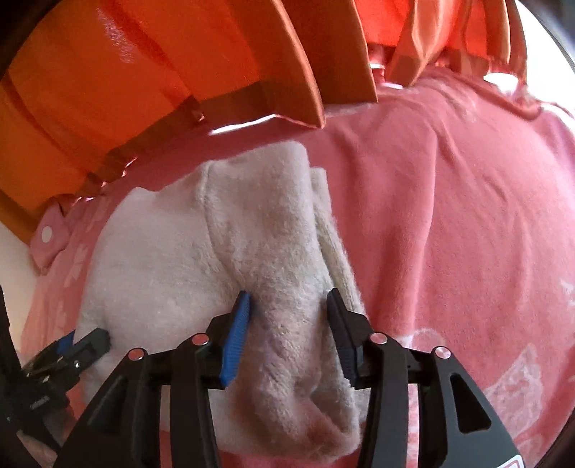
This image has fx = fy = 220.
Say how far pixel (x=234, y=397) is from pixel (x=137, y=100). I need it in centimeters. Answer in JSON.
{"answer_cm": 48.6}

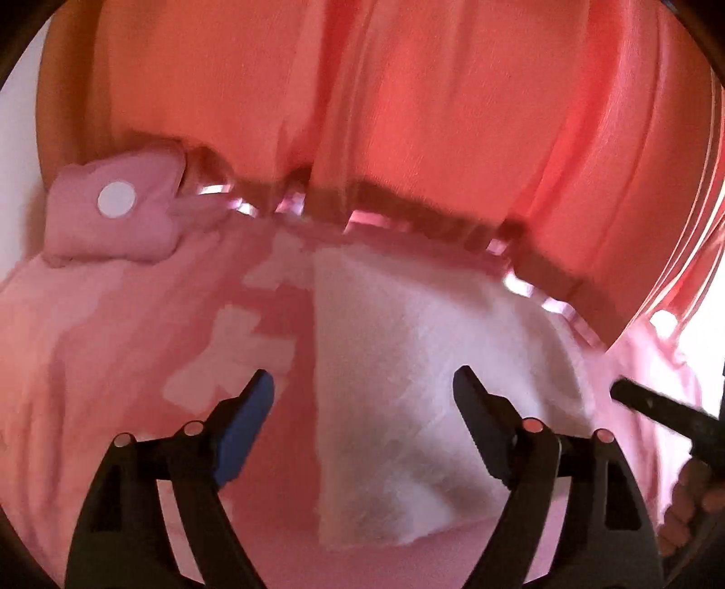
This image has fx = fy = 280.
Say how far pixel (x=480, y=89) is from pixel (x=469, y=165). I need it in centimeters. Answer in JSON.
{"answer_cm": 10.5}

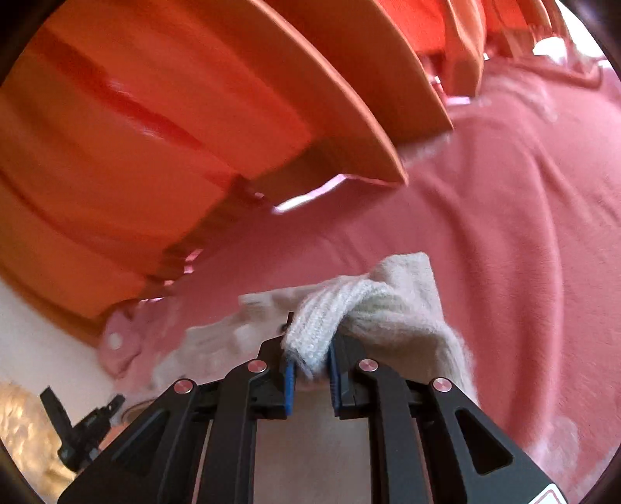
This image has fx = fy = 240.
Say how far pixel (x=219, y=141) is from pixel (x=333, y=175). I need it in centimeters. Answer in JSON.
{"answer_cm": 16.6}

